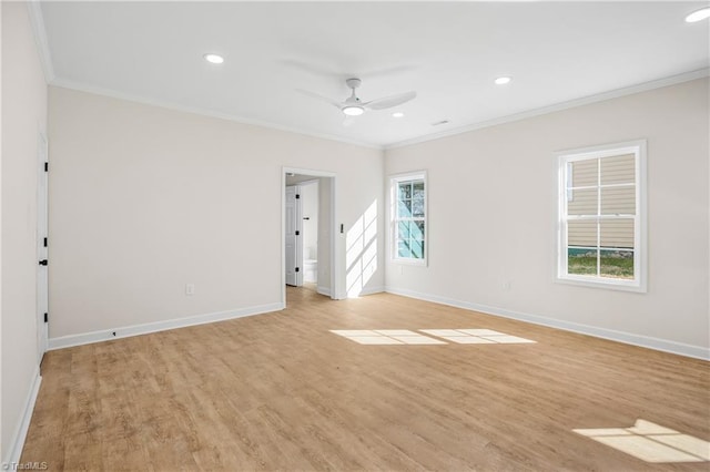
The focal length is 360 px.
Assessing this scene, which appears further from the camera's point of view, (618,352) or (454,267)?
(454,267)

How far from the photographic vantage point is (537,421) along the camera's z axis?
7.78ft

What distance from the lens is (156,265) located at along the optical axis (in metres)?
4.39

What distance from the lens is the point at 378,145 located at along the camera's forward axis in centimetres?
682

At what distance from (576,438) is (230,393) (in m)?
2.36

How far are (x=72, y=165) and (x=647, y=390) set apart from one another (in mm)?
5714

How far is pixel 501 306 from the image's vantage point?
517 centimetres

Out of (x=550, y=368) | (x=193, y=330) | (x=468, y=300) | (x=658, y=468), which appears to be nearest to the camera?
(x=658, y=468)

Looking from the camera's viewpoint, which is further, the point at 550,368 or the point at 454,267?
the point at 454,267

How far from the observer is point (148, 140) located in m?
4.32

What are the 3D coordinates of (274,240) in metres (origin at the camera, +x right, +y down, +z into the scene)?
(-1.21, 0.07, 5.44)

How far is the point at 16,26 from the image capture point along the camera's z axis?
2107mm

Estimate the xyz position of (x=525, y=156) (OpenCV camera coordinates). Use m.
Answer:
(2.31, -1.07, 4.91)

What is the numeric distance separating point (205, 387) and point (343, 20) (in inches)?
119

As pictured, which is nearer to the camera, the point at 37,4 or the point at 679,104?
the point at 37,4

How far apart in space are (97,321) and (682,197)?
20.6 feet

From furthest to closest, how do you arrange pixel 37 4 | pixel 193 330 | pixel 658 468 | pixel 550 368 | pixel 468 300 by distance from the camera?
pixel 468 300 → pixel 193 330 → pixel 550 368 → pixel 37 4 → pixel 658 468

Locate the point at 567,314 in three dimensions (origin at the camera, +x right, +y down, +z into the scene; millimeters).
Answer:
(2638, 971, 4496)

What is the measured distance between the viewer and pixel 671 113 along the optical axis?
3.71 m

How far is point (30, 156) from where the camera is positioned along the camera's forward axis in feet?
8.87

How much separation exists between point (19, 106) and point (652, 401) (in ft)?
15.5

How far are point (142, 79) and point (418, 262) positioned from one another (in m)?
4.71

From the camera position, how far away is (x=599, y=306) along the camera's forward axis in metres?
4.21
